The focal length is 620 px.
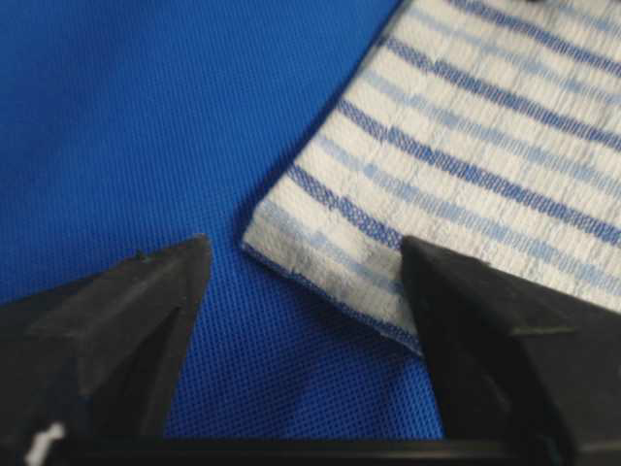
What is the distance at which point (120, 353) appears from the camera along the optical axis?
0.109 metres

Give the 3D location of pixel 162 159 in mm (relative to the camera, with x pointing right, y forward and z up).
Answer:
(-41, 183, 21)

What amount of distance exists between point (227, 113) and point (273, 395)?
8.4 cm

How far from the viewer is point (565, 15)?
0.644 ft

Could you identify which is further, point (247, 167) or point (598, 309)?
point (247, 167)

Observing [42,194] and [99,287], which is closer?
[99,287]

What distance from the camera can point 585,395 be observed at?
88 millimetres

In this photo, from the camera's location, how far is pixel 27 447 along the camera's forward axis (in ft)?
0.278

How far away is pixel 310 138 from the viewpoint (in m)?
0.184

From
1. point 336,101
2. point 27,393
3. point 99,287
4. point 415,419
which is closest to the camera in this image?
point 27,393

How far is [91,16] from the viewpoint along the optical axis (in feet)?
0.661

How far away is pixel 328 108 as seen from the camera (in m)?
0.188

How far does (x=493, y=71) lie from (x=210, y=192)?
0.308 ft

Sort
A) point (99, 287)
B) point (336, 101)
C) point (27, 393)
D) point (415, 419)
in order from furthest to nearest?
point (336, 101), point (415, 419), point (99, 287), point (27, 393)

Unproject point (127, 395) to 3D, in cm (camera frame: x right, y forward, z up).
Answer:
(-3.6, 12.9, -3.5)

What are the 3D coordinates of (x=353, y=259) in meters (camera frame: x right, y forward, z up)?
(0.014, 0.167, -0.008)

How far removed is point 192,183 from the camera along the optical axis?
180mm

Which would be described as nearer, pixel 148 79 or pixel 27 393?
pixel 27 393

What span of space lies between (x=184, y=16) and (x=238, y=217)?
74 mm

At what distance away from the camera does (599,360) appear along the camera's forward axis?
89 millimetres

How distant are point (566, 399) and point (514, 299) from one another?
24mm

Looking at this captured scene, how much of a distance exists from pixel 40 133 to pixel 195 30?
2.30 inches

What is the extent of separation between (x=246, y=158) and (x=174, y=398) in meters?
0.071
